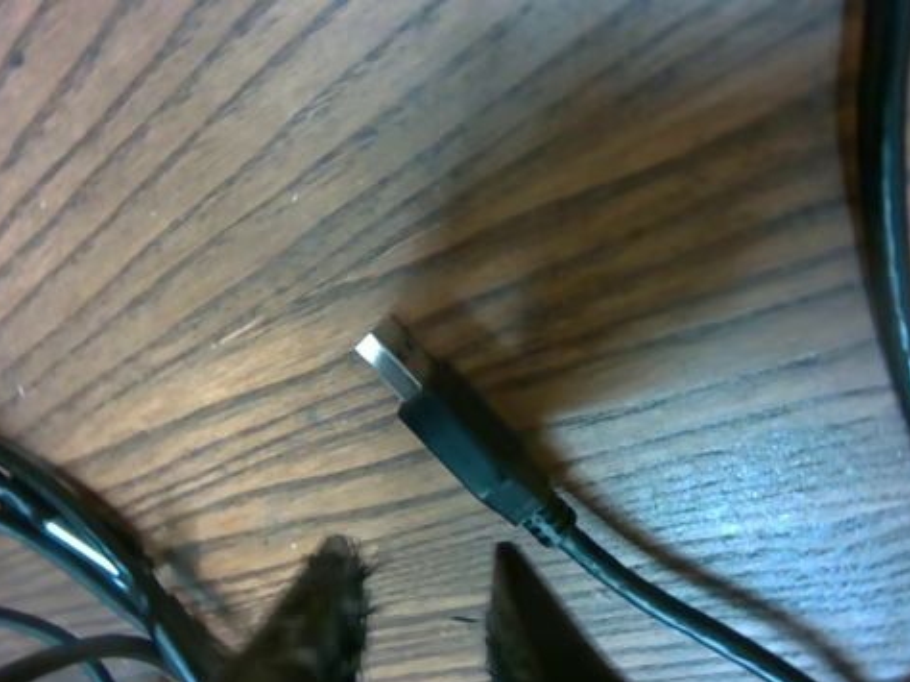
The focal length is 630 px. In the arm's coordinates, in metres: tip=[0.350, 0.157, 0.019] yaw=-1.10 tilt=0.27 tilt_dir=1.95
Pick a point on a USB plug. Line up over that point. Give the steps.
USB plug: pixel (459, 433)
Where the gripper would land: (460, 503)
Error right in the picture ≈ -0.001 m
Error up in the picture ≈ 0.014 m
Picture right, in the arm's axes = (cos(yaw), sin(yaw)) = (cos(-1.10), sin(-1.10)) = (0.454, -0.891)
Picture up, in the arm's axes = (-sin(yaw), cos(yaw)) = (0.891, 0.454)
Move = error right × picture right + error up × picture up = -0.001 × (0.454, -0.891) + 0.014 × (0.891, 0.454) = (0.012, 0.007) m
New position = tip + move = (0.350, 0.157) + (0.012, 0.007) = (0.362, 0.164) m
Distance to move = √(0.012² + 0.007²) = 0.014 m
Lined up already (within 0.02 m)? 0.014 < 0.02, so yes
